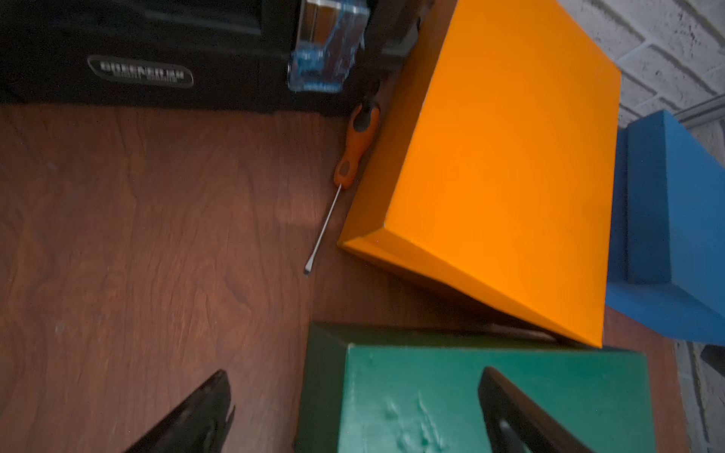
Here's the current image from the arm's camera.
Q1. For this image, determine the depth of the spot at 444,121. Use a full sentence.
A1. Measured from the camera, the spot at 444,121 is 19.6 centimetres away.

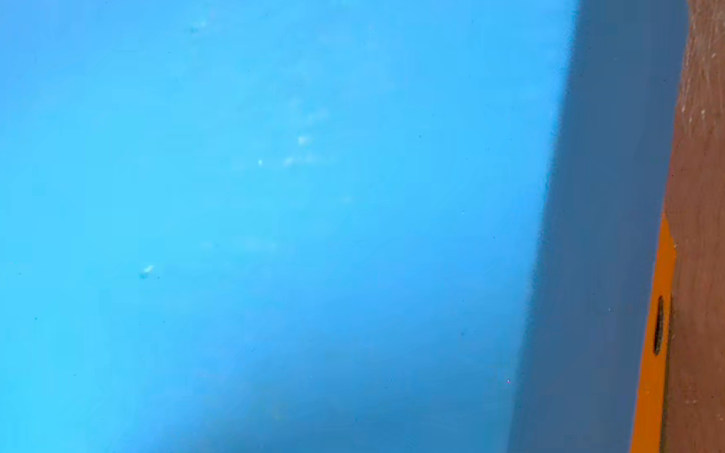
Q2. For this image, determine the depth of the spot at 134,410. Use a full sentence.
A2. Measured from the camera, the spot at 134,410 is 10.7 centimetres away.

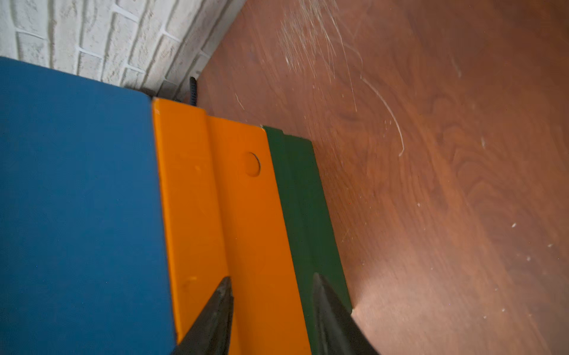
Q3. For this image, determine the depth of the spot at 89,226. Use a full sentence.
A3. Measured from the camera, the spot at 89,226 is 10.8 centimetres away.

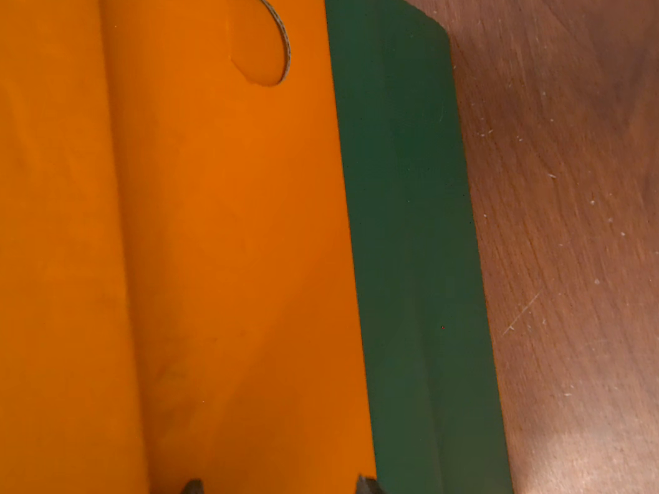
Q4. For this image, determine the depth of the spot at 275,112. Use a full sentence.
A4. Measured from the camera, the spot at 275,112 is 12.0 centimetres away.

